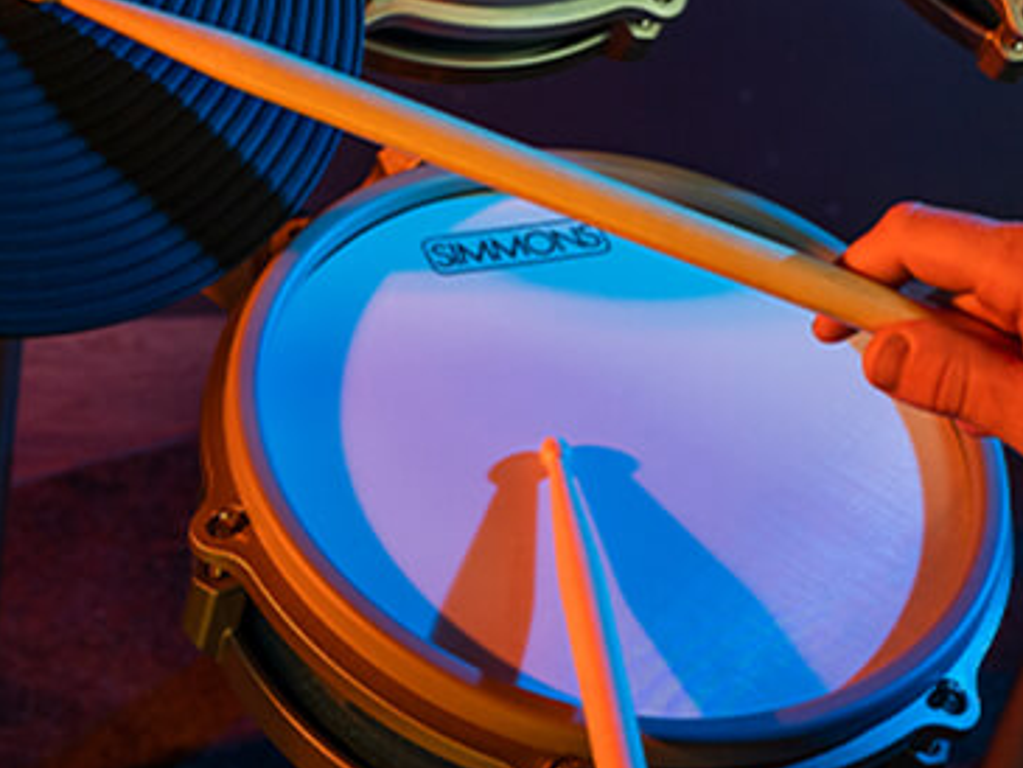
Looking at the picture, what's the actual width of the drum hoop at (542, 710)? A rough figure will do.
about 22 centimeters
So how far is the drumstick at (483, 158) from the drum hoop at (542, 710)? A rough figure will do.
about 15 centimeters
